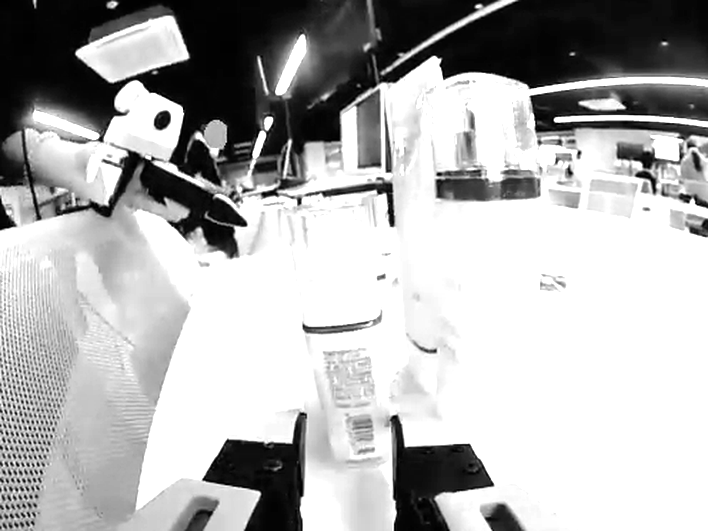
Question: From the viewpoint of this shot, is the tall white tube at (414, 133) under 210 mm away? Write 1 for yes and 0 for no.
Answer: 1

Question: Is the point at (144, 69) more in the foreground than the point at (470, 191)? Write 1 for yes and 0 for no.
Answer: 0

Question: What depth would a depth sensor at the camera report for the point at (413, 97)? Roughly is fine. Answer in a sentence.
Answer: The point at (413, 97) is at a depth of 135 mm.

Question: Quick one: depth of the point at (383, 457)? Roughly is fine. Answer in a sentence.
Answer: The distance between the camera and the point at (383, 457) comes out to 120 mm.

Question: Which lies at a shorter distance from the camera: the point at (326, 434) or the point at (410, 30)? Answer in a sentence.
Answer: When the point at (326, 434) and the point at (410, 30) are compared by distance to the camera, the closer is the point at (326, 434).

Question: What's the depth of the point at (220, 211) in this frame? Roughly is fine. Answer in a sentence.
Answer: The camera is separated from the point at (220, 211) by 283 mm.

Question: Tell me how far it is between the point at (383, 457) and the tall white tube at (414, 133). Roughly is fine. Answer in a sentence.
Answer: The estimated distance from the tall white tube at (414, 133) to the point at (383, 457) is 157 mm.

